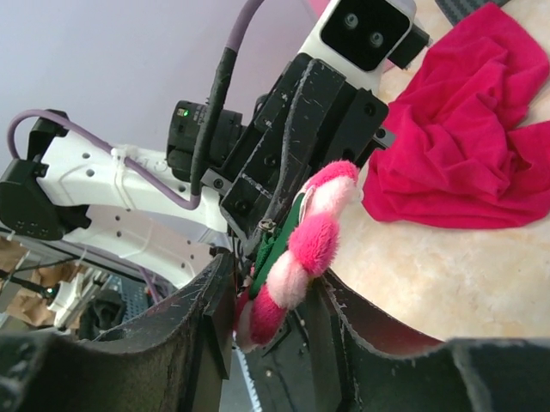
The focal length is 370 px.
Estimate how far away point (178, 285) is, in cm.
53.9
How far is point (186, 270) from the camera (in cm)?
51.6
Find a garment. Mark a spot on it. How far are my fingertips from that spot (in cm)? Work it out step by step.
Where the fingertips would meet: at (268, 260), depth ≈ 14.9 cm
Garment: at (469, 173), depth ≈ 39.7 cm
Forward = object depth - fingertip depth = 39.7 - 14.9 = 24.8 cm
Right of the fingertips ≈ 20.9 cm
Down from the fingertips ≈ -5.8 cm
Straight-line distance = √(forward² + right² + down²) = √(24.8² + 20.9² + (-5.8)²) = 32.9 cm
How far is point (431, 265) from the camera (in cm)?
45.4
